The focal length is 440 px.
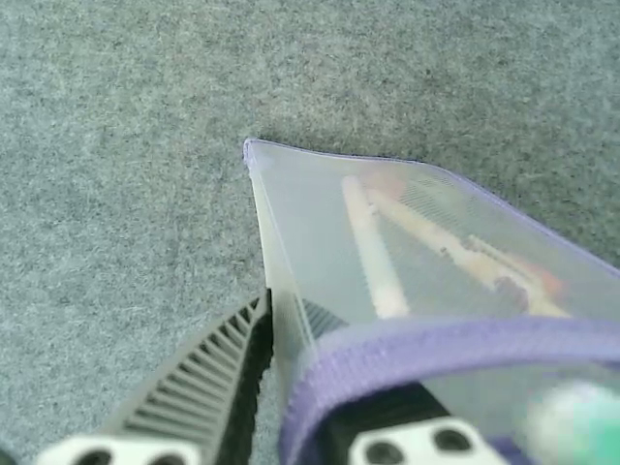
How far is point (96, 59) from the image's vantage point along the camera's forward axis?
0.280 m

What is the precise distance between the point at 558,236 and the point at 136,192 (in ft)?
0.889

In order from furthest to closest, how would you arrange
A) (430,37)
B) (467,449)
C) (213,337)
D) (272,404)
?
(430,37) → (272,404) → (213,337) → (467,449)

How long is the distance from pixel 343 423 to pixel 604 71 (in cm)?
32.8

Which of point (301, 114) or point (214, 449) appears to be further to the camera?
point (301, 114)

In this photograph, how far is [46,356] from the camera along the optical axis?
0.270 m

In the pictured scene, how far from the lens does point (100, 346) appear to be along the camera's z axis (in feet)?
0.891

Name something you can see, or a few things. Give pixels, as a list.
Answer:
- pouch (417, 242)

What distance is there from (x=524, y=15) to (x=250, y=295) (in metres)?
0.263

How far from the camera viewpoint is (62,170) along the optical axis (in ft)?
0.902

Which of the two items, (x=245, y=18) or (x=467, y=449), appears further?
(x=245, y=18)

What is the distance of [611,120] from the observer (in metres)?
0.297

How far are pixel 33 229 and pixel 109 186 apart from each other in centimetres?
5.3

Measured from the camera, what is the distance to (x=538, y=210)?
29.0 cm

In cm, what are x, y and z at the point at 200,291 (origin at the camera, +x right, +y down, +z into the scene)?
(-6.8, 3.7, 27.7)

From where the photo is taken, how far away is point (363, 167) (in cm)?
28.0

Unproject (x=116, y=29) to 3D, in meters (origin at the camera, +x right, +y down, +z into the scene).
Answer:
(-0.123, -0.130, 0.281)

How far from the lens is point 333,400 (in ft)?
0.264
